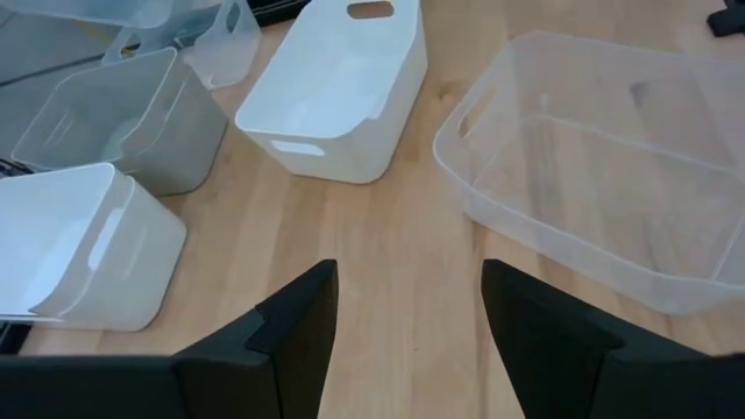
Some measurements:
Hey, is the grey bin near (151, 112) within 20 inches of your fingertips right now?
Yes
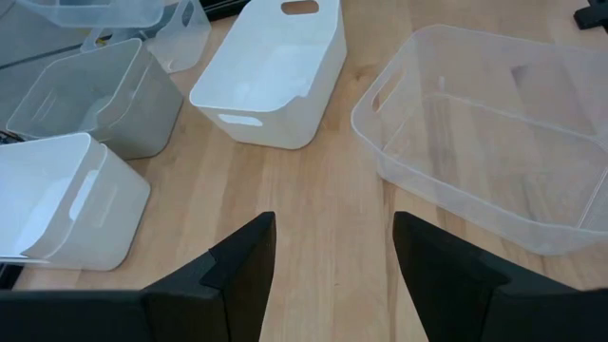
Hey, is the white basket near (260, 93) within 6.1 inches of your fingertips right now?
No
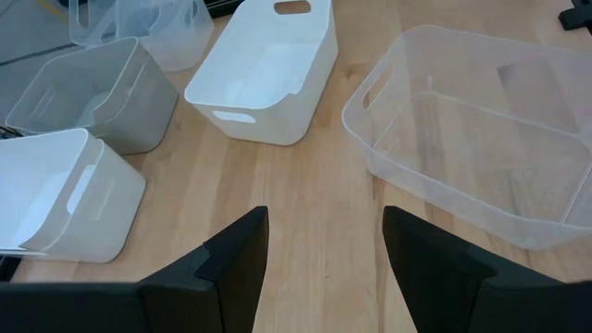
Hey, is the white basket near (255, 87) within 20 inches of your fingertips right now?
Yes
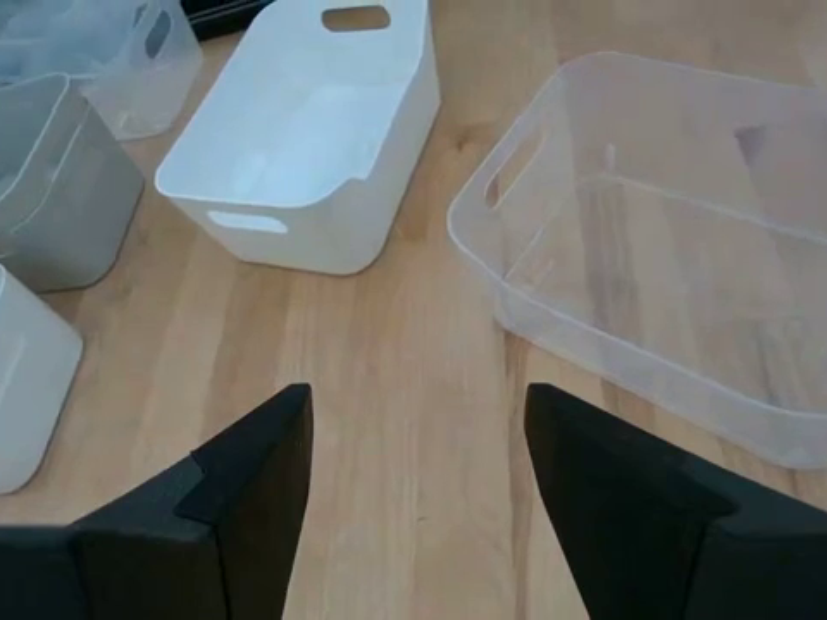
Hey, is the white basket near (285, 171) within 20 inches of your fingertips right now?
Yes
